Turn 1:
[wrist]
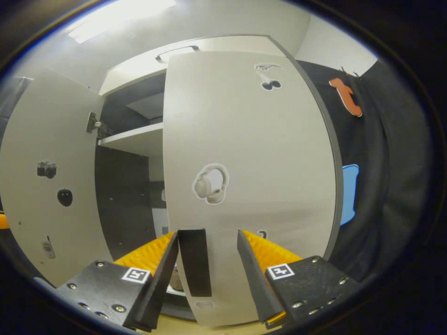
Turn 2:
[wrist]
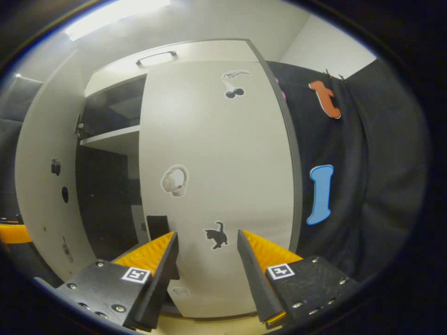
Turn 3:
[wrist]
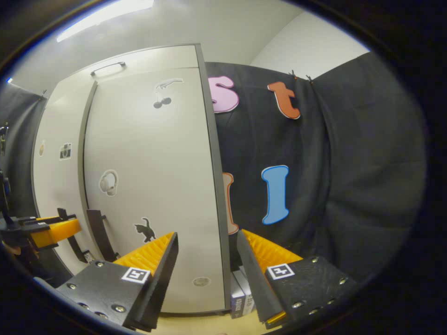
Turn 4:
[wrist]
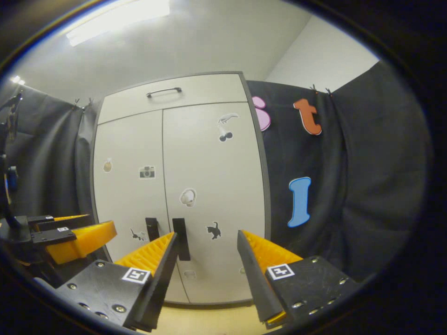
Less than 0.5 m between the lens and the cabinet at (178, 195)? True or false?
true
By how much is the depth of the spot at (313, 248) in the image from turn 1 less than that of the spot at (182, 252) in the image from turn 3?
0.064 m
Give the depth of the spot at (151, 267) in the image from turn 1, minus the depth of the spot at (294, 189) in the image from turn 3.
-0.596 m
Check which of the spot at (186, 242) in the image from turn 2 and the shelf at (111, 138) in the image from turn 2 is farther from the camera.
the shelf at (111, 138) in the image from turn 2
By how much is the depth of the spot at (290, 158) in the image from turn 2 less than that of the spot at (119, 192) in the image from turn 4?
0.093 m
